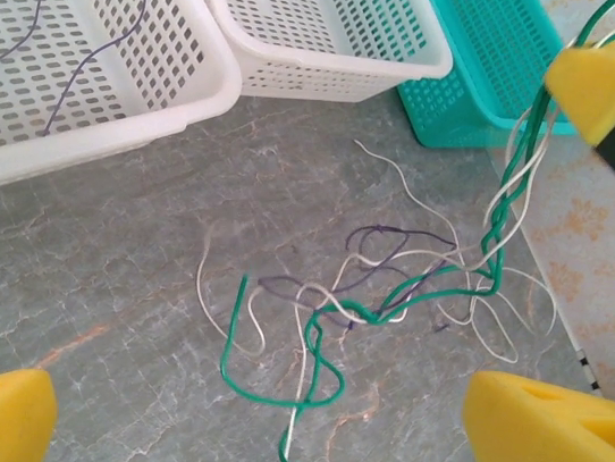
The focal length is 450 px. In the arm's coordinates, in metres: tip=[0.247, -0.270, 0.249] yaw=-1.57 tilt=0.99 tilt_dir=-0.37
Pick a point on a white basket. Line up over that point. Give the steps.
White basket: at (171, 77)
Spot straight below the gripper: (87, 421)
Offset right in the image ~ 0.017 m
Offset up in the image ~ 0.243 m
Image right, in the arm's axes = (cos(yaw), sin(yaw)) = (cos(-1.57), sin(-1.57)) = (0.001, -1.000)
Image up, in the arm's axes = (-sin(yaw), cos(yaw)) = (1.000, 0.001)
Move = offset right * image right + offset up * image up = 0.017 * (0.001, -1.000) + 0.243 * (1.000, 0.001) = (0.243, -0.017) m
Target = tip + move = (0.247, -0.270) + (0.243, -0.017) = (0.490, -0.287) m
Length of the move = sqrt(0.243**2 + (-0.017)**2) = 0.244 m
Lined up to begin with (within 0.02 m)? 0.244 >= 0.02, so no
